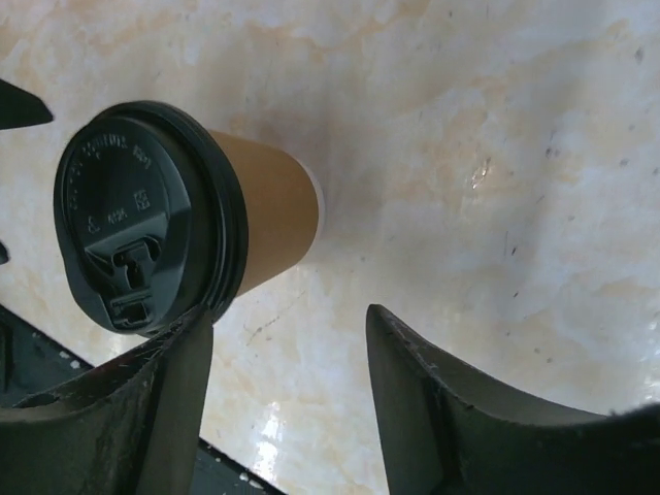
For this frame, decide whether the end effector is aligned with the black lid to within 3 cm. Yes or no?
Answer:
No
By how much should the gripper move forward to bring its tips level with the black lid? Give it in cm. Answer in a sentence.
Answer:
In the pointing direction, the distance still to close between the jaws and the black lid is 2.5 cm.
